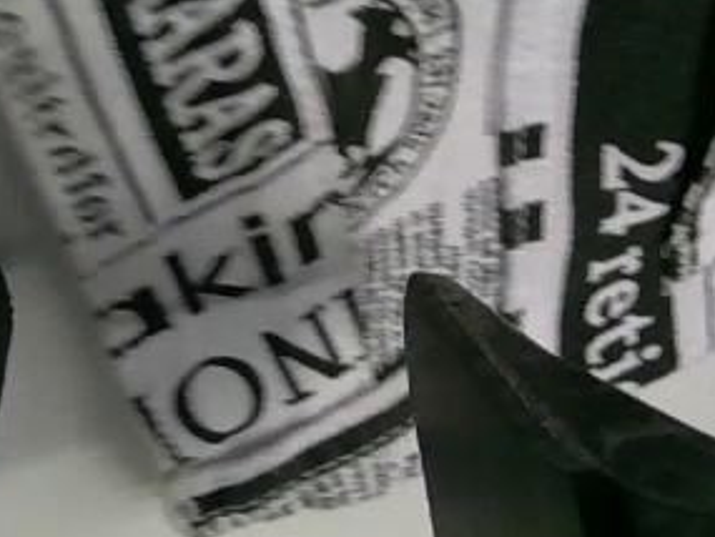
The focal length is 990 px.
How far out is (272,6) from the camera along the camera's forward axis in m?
0.125

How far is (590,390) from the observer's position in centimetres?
10.1

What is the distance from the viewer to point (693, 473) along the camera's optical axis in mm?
79

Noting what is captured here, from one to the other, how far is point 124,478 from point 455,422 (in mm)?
91

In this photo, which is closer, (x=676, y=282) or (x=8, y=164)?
(x=8, y=164)

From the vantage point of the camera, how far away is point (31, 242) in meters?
0.143

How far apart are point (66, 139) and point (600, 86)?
0.095 m

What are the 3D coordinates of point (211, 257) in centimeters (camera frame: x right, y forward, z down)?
(-2.2, 14.9, -0.2)

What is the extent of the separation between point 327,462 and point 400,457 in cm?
1.8

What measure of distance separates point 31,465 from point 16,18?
0.092m

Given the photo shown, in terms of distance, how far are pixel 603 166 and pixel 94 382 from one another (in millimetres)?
100

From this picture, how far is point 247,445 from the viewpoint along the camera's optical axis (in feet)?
0.588

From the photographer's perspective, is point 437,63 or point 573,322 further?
point 573,322

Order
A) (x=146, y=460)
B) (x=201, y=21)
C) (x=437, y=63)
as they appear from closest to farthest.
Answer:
(x=201, y=21) < (x=437, y=63) < (x=146, y=460)

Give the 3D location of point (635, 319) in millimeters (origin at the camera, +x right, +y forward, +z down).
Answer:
(58, 218, 10)

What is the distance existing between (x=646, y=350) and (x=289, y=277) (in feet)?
0.328

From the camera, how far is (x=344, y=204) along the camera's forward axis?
0.157m

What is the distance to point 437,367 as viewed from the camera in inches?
5.12

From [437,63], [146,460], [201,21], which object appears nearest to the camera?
[201,21]

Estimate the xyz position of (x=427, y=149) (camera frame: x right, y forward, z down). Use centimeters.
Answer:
(1.1, 16.2, -1.9)

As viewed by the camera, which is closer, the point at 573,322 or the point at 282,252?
the point at 282,252

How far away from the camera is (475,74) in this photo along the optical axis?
158 mm

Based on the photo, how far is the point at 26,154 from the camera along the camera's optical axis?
12.5 centimetres
